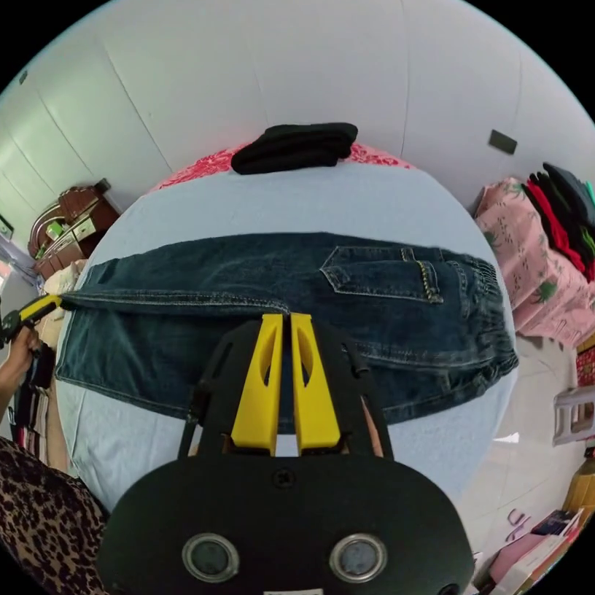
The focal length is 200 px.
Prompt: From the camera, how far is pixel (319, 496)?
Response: 35 mm

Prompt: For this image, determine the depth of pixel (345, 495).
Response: 35 mm

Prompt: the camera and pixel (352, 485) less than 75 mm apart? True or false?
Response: True

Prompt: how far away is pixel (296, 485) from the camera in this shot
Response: 37 mm

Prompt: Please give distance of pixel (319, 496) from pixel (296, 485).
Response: 7 mm

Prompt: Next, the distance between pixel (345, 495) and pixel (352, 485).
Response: 3 mm

